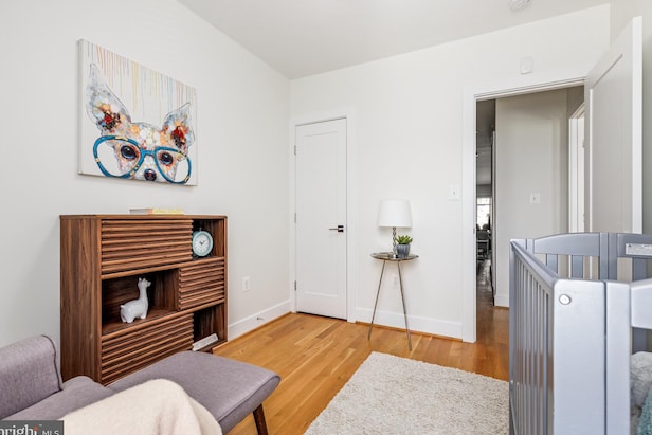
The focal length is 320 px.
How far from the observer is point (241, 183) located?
8.95 ft

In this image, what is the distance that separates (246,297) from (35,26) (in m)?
2.13

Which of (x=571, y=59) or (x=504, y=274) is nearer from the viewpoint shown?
(x=571, y=59)

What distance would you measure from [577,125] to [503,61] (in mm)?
1204

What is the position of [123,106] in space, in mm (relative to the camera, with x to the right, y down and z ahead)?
(-1157, -635, 1835)

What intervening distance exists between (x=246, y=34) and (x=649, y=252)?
282 centimetres

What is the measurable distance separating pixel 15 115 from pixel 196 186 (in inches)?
39.7

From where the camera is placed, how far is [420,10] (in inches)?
87.7

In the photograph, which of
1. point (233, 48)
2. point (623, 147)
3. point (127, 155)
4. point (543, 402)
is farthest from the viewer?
point (233, 48)

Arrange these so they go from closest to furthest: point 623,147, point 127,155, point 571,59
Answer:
1. point 623,147
2. point 127,155
3. point 571,59

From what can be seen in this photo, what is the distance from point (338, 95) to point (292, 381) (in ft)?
8.26

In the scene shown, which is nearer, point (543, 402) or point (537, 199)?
point (543, 402)

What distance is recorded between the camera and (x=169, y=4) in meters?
2.14

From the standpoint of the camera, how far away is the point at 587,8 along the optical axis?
2.18m

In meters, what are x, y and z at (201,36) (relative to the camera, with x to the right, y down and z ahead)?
(-0.92, -1.34, 2.37)

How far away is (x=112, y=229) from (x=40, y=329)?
605mm

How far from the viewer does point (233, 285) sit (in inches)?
104

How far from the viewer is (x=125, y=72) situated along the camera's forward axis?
1.85 m

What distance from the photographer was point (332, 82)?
316cm

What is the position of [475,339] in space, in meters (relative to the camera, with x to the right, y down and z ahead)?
(1.21, 0.99, 2.56)

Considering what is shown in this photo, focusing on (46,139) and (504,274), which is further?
(504,274)

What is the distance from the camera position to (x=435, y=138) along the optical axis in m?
2.69

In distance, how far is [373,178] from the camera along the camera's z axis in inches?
117
